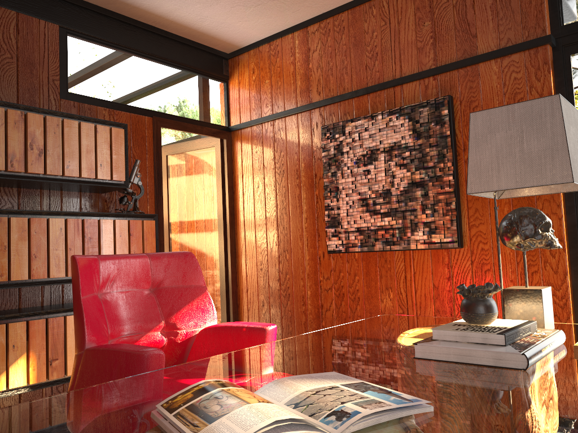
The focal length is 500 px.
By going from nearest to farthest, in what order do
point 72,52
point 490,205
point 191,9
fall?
1. point 490,205
2. point 72,52
3. point 191,9

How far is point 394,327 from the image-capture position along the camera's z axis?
1.85 meters

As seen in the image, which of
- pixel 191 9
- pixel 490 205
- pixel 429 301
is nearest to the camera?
pixel 490 205

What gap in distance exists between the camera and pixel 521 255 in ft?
8.59

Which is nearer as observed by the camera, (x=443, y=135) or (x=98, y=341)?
(x=98, y=341)

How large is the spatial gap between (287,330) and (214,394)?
9.17 feet

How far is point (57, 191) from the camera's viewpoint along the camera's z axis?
2.96m

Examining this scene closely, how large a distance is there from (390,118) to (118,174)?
65.4 inches

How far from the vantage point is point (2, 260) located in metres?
2.41

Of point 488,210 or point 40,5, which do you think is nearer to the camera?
point 488,210

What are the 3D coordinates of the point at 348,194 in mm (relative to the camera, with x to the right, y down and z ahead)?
(388, -142, 3263)

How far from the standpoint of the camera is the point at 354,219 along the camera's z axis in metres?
3.21

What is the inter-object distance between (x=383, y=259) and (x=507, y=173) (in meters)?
1.62

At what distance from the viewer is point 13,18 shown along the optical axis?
2.85m

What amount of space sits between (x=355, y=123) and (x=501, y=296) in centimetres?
177

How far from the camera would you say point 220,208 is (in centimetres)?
405

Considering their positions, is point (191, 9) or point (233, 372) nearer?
point (233, 372)

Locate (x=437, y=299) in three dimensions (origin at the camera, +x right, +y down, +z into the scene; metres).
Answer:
(0.86, 0.48, 2.91)

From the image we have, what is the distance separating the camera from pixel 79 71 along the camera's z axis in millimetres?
3152

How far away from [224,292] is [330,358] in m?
2.71

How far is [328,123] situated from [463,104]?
0.94 meters

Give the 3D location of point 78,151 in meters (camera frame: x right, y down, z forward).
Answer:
(-1.17, -0.36, 2.78)

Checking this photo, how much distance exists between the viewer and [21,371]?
244cm
